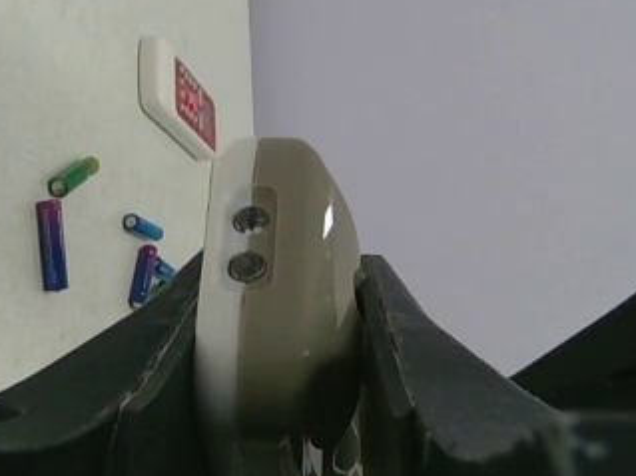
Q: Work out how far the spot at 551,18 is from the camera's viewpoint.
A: around 33.1 inches
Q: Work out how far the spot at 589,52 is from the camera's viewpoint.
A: around 32.6 inches
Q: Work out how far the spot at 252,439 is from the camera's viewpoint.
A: around 4.0 inches
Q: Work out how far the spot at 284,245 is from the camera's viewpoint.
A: around 4.2 inches
